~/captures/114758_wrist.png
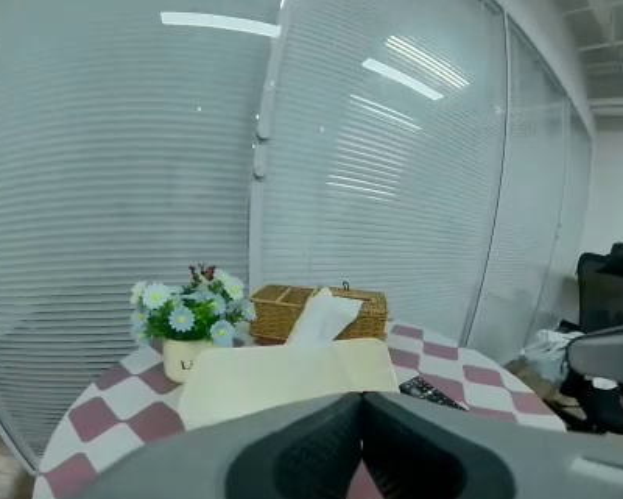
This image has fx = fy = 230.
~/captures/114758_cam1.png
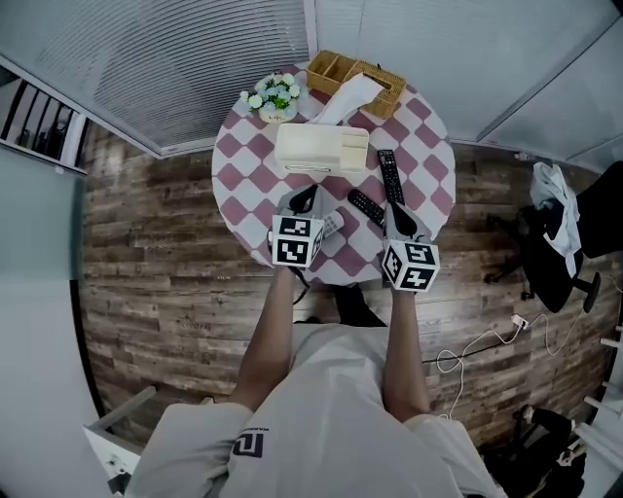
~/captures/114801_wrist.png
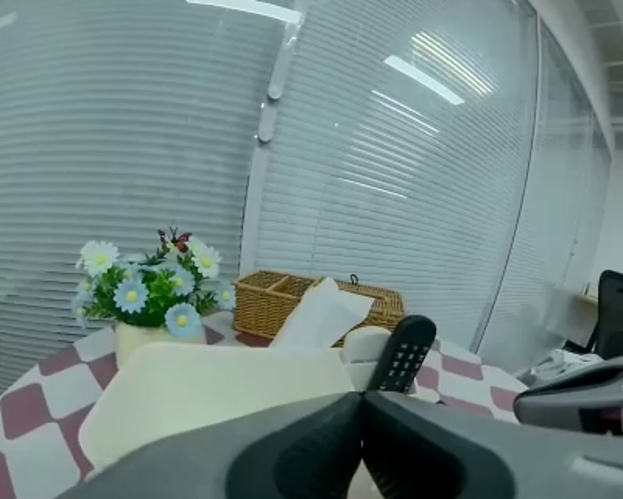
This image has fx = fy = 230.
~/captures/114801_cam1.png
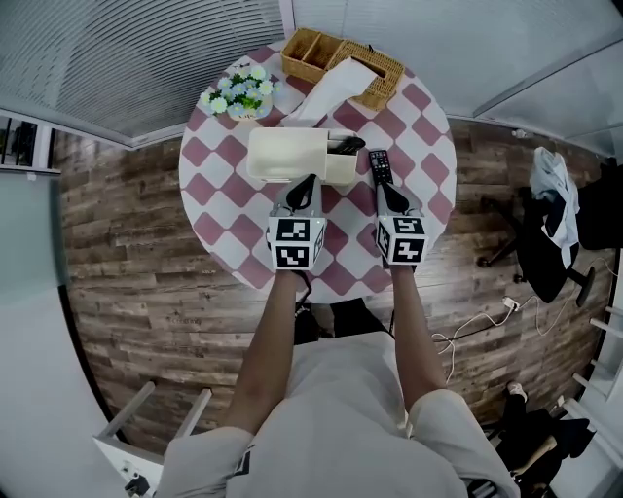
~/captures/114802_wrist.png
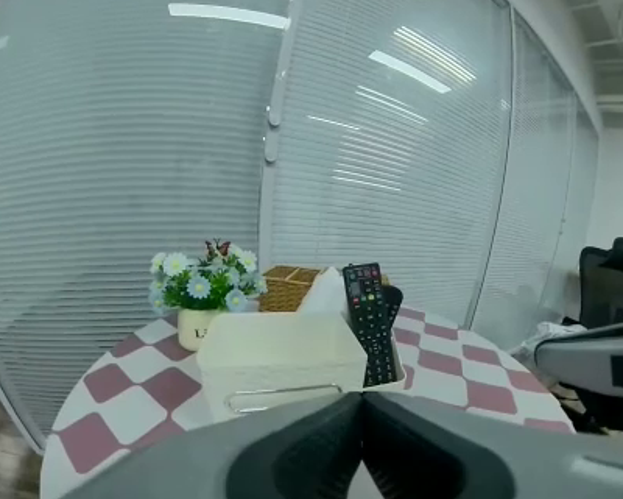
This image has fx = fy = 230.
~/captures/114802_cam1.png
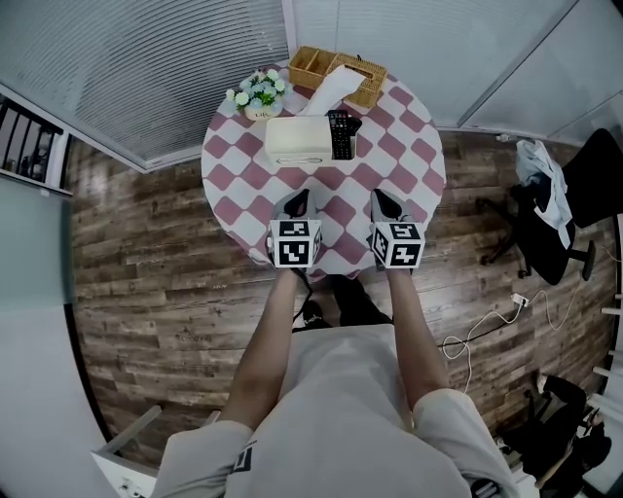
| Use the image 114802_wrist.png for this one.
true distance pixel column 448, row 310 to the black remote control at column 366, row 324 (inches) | 37.6 |
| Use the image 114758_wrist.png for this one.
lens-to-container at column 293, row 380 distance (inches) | 9.0 |
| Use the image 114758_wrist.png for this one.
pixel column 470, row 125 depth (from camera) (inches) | 32.3 |
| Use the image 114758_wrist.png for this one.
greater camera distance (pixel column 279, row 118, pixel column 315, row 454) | pixel column 279, row 118 |
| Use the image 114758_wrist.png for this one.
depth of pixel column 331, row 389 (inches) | 8.6 |
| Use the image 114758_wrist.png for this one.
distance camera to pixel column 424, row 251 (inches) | 33.1 |
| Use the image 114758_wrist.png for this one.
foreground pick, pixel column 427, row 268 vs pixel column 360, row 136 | pixel column 360, row 136 |
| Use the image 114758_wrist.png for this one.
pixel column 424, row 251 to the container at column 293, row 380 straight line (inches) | 30.5 |
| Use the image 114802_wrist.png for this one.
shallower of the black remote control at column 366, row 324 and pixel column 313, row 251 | black remote control at column 366, row 324 |
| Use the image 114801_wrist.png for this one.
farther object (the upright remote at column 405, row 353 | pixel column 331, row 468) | upright remote at column 405, row 353 |
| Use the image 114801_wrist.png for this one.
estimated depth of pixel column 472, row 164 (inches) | 27.6 |
